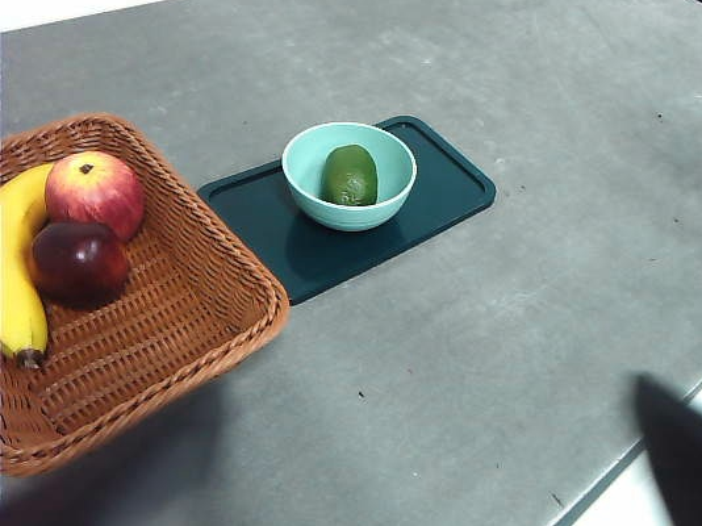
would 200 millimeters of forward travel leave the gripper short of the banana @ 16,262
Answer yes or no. yes
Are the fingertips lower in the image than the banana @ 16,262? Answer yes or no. Yes.
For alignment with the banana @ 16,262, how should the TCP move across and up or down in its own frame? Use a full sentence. To line the gripper up with the banana @ 16,262 in its own frame, it should move 299 millimeters to the left and 90 millimeters down.
